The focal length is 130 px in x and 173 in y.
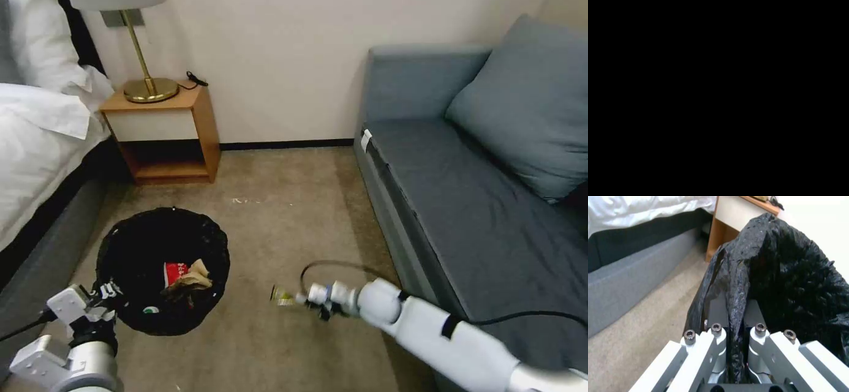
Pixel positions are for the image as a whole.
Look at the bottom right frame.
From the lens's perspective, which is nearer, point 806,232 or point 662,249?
point 662,249

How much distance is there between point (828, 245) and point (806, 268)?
1.086m

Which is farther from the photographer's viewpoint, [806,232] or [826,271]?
[806,232]

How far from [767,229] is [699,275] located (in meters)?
0.816

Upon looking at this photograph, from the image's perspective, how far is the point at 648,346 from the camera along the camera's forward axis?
545 millimetres

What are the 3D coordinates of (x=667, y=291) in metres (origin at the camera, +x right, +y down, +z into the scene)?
(-0.300, -0.017, 0.769)

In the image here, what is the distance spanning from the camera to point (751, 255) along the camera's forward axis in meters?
0.134

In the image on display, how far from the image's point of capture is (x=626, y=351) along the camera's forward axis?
0.513 meters

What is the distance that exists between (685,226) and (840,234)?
1065 millimetres

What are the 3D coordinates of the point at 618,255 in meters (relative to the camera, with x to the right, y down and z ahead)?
(-0.383, -0.111, 0.503)

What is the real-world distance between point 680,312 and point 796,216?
0.986 m

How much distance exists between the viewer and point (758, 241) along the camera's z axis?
144mm

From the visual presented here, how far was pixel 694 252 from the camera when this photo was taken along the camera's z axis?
44.23 inches

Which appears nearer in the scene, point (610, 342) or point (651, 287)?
point (610, 342)

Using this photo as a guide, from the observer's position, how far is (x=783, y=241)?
163 millimetres

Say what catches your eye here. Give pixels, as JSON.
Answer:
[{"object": "bin", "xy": [783, 277]}]

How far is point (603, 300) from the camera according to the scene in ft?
1.622

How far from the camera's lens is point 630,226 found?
19.48 inches
